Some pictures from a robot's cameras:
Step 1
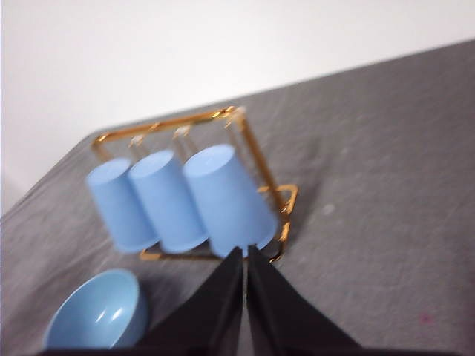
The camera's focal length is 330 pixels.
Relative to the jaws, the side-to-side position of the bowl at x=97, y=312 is 7.2 inches left.
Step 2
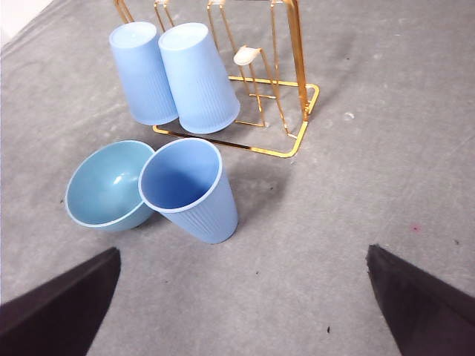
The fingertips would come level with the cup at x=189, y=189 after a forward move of 9.4 inches.
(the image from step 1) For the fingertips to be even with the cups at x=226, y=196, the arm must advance 7.9 inches.
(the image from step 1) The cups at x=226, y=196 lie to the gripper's left.
